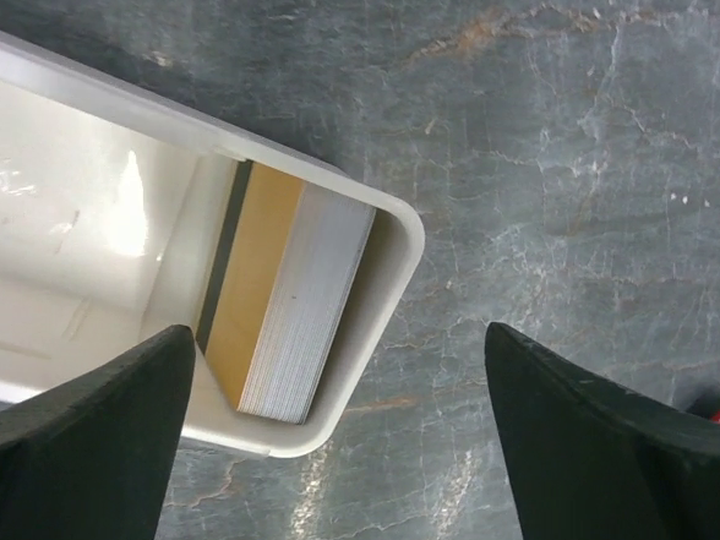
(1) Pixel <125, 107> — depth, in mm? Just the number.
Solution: 128
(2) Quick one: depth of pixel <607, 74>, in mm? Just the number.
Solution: 221
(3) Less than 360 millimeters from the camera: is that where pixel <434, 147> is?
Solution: yes
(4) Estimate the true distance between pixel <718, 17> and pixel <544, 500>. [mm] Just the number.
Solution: 221
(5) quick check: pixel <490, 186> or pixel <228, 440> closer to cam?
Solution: pixel <228, 440>
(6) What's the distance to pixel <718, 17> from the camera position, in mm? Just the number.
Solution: 222
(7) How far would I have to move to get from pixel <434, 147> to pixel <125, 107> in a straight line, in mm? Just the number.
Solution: 124
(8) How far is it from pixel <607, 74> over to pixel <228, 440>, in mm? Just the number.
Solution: 206
